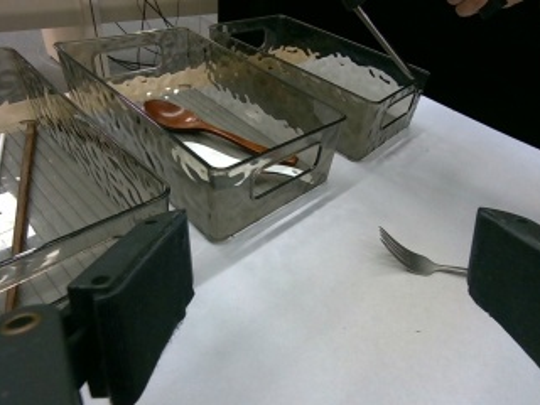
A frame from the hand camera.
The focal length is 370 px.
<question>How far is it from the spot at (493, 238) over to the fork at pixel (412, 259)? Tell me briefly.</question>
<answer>23.4 cm</answer>
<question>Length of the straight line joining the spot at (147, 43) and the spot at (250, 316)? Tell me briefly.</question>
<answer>About 35.0 cm apart.</answer>
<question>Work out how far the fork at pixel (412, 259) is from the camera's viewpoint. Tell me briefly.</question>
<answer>Approximately 30.5 cm.</answer>
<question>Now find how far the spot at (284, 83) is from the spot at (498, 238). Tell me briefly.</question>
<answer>They're about 32.6 cm apart.</answer>
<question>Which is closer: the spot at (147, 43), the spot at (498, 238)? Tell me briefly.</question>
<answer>The spot at (498, 238) is nearer the lens.</answer>
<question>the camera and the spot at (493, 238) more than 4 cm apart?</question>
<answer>Yes.</answer>
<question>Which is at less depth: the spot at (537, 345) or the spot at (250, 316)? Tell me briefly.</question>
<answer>Closer: the spot at (537, 345)</answer>
